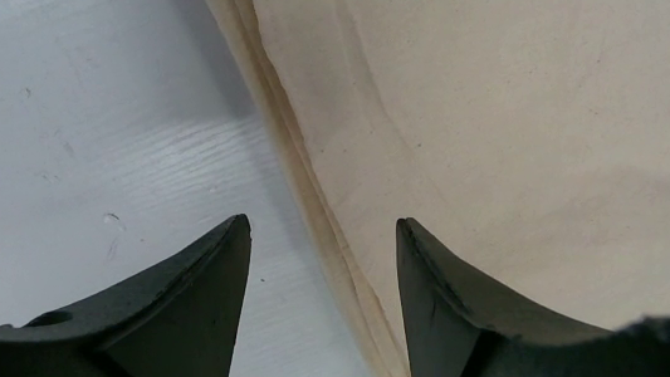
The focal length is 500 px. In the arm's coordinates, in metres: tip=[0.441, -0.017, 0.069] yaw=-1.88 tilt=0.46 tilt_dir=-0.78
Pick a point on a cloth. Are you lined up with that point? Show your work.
Cloth: at (487, 52)
Where the gripper would land: (301, 157)
Gap right in the image ≈ 0.073 m
Gap up in the image ≈ 0.038 m
Image right, in the arm's axes = (cos(yaw), sin(yaw)) = (cos(-1.88), sin(-1.88)) = (-0.304, -0.953)
Image up, in the arm's axes = (-sin(yaw), cos(yaw)) = (0.953, -0.304)
Move = gap right · image right + gap up · image up = 0.073 · (-0.304, -0.953) + 0.038 · (0.953, -0.304) = (0.014, -0.081) m
Goal = tip + move = (0.441, -0.017) + (0.014, -0.081) = (0.455, -0.098) m
Distance to move = √(0.014² + (-0.081)²) = 0.082 m
Lined up (within 0.02 m)? 0.082 ≥ 0.02, so no
